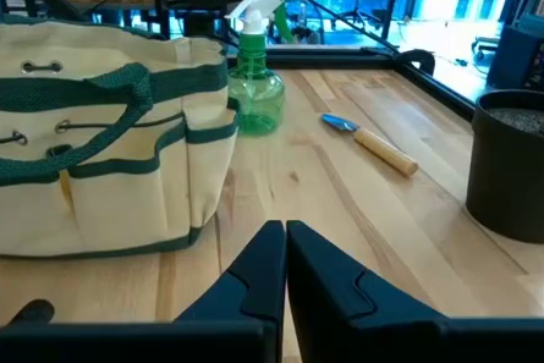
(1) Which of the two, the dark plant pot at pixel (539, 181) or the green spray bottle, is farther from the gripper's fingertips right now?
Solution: the green spray bottle
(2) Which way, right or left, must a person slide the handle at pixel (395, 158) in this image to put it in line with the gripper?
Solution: left
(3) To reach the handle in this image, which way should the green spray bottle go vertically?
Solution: down
